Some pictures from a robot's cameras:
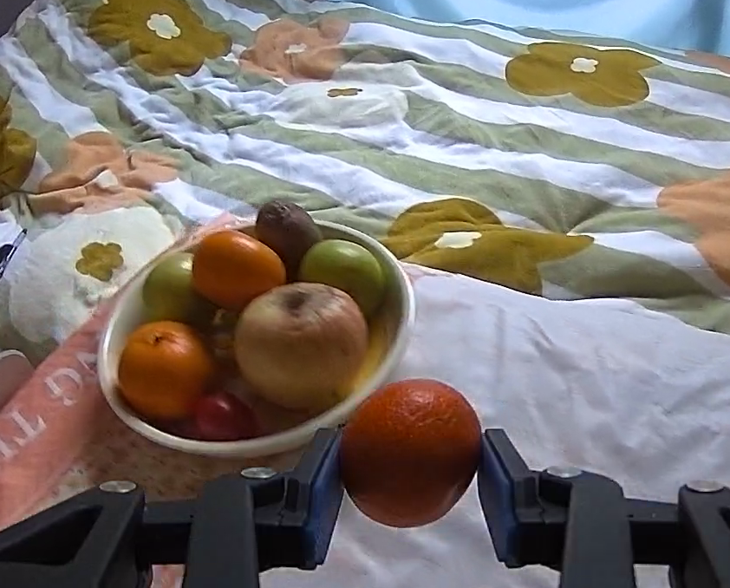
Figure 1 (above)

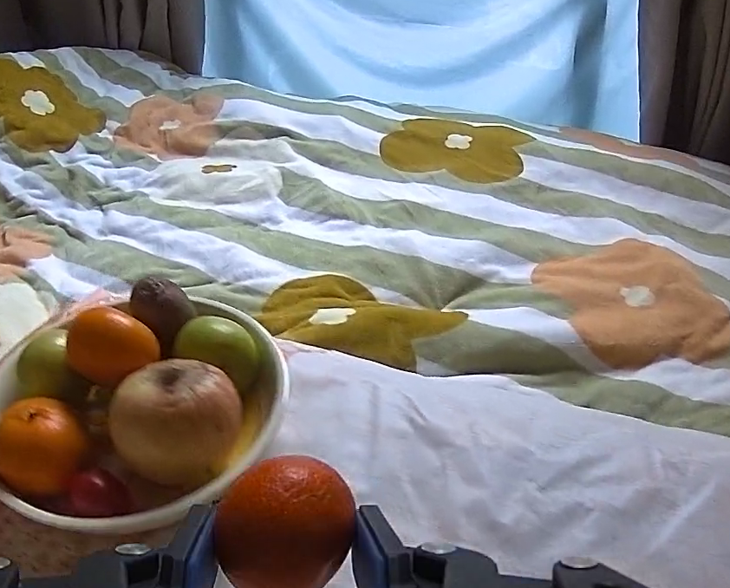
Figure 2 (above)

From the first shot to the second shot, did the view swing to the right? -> Yes
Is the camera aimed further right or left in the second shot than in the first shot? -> Right
